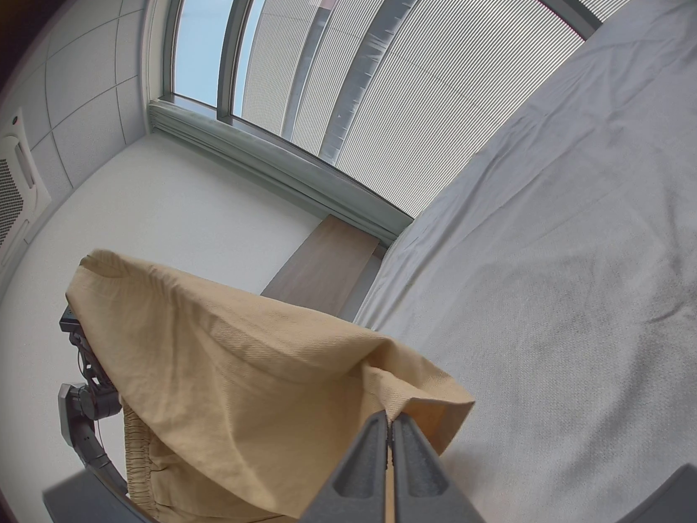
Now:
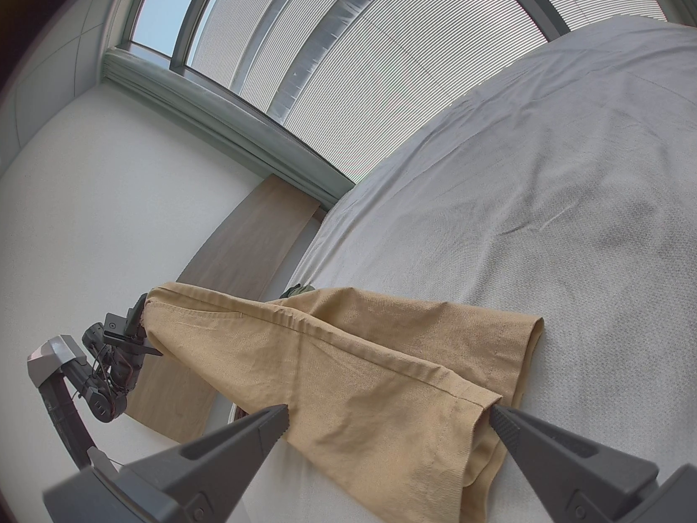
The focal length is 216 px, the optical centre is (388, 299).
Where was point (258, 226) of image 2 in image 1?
[319, 268]
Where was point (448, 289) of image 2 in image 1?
[573, 394]
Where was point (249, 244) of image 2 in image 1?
[311, 286]
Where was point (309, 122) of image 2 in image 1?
[361, 160]
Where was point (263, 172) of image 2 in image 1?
[320, 213]
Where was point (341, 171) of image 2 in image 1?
[399, 208]
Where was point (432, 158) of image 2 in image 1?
[506, 189]
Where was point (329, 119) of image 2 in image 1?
[380, 155]
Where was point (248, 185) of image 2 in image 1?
[308, 226]
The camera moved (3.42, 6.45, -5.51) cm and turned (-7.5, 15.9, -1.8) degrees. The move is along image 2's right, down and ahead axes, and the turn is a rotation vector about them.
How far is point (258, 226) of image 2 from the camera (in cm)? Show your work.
Match in image 1: (319, 268)
Lens distortion: too large to triangulate
Estimated depth ≈ 104.4 cm
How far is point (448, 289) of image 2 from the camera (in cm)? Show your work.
Match in image 1: (573, 394)
Lens distortion: too large to triangulate
Estimated depth ≈ 21.1 cm
